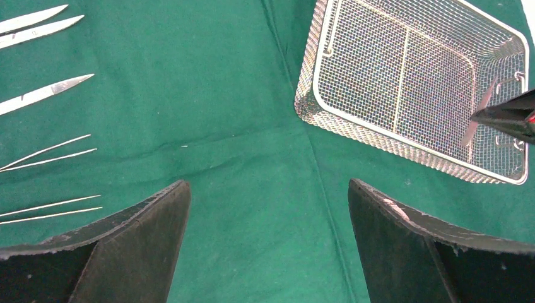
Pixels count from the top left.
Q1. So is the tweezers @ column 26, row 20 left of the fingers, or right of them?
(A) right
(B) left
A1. B

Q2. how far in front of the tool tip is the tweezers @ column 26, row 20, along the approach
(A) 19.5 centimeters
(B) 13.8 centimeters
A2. A

